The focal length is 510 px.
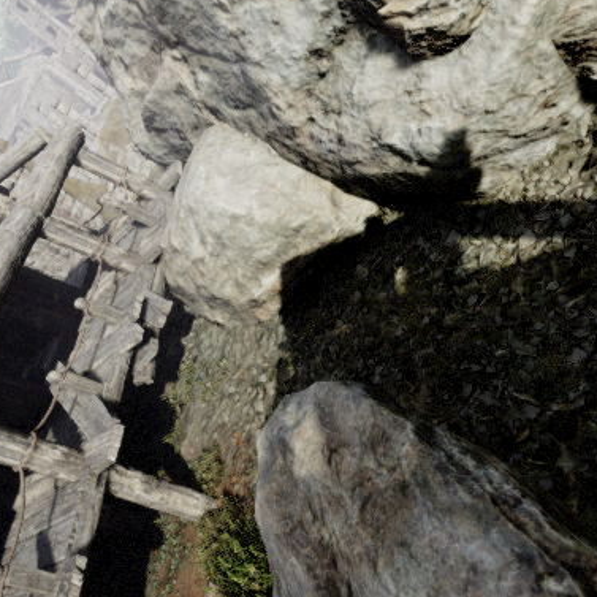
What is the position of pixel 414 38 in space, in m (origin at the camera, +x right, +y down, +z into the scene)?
(1.16, -2.66, 5.37)

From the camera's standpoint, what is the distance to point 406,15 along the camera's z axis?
5257 millimetres

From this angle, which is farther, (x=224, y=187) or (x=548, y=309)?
(x=224, y=187)

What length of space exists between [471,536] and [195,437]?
7.41 m

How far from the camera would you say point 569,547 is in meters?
1.89

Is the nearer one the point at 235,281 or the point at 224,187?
the point at 224,187

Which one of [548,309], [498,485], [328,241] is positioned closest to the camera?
[498,485]

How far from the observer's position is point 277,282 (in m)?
8.12

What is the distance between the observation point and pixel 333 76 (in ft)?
21.5

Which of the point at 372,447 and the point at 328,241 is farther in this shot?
the point at 328,241

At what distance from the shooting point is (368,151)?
649cm

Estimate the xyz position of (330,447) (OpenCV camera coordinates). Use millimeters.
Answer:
(172, 875, 2983)

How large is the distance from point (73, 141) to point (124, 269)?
3.07 m

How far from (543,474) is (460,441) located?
2.57 meters

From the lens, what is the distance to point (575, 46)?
5.14 metres

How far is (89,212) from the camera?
54.7ft

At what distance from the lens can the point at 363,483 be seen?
268 cm

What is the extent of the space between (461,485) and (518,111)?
450 centimetres

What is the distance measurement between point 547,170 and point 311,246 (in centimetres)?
314

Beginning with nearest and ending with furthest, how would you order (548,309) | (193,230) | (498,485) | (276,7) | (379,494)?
(498,485)
(379,494)
(548,309)
(276,7)
(193,230)

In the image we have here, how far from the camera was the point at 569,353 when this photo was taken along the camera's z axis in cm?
482

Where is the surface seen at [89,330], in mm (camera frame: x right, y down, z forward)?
(-4178, 637, 9717)

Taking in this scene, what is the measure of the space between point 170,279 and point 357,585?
784 centimetres
